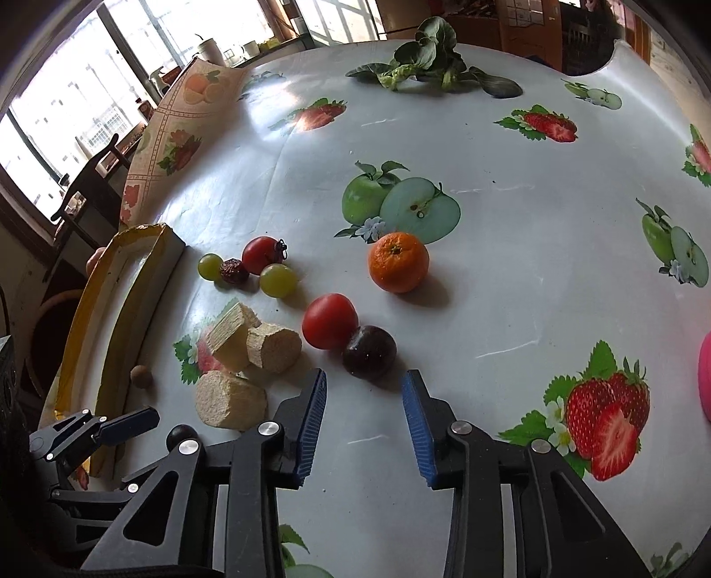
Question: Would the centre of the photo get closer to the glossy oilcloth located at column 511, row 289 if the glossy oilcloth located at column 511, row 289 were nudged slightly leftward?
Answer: yes

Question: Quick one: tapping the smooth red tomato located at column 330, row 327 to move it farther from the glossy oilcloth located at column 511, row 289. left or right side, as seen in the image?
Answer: right

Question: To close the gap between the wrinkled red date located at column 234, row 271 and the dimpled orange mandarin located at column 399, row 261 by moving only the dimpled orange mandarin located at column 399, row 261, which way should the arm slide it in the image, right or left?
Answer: left

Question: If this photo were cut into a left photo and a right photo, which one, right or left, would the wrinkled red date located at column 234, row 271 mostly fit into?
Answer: left

